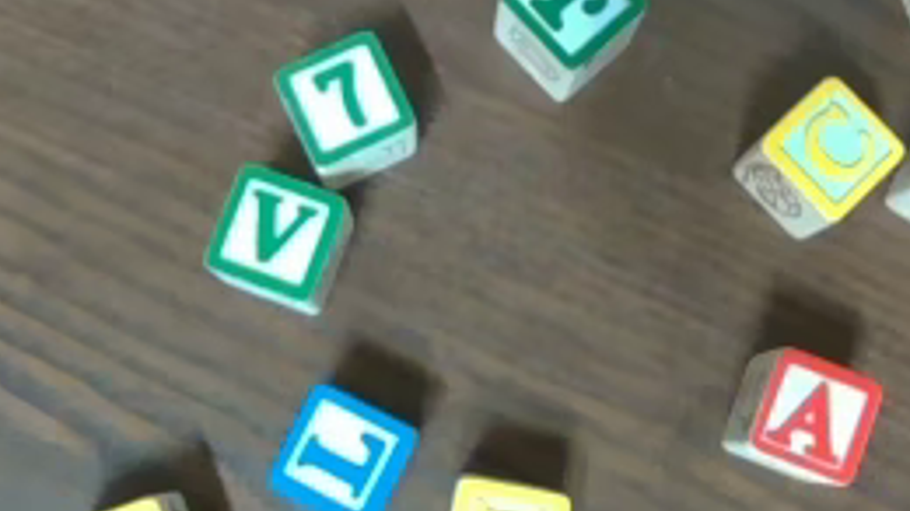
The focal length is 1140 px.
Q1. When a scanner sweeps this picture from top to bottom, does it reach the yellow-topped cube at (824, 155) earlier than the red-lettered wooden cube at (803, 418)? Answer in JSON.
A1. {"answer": "yes"}

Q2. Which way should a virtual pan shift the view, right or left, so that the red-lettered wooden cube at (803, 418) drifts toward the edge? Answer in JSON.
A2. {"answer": "left"}

